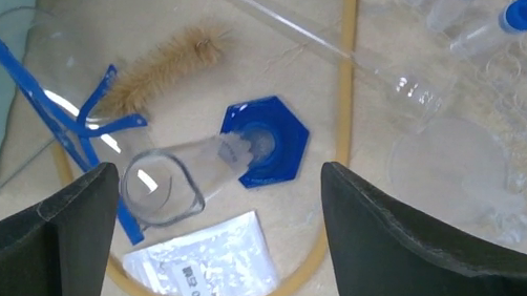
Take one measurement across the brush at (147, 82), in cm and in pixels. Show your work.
Physical size: about 9.6 cm
Endpoints: (102, 117), (223, 26)
Apparent size = sqrt((223 - 102)^2 + (117 - 26)^2) = 151 px
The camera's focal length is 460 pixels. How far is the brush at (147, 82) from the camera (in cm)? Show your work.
Depth = focal length * physical size / apparent size = 460 * 9.6 / 151 = 29.2 cm
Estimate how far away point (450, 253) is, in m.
0.075
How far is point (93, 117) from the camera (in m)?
0.287
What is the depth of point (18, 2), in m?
0.288
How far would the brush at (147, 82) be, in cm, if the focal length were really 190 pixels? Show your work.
Depth = focal length * physical size / apparent size = 190 * 9.6 / 151 = 12.1 cm
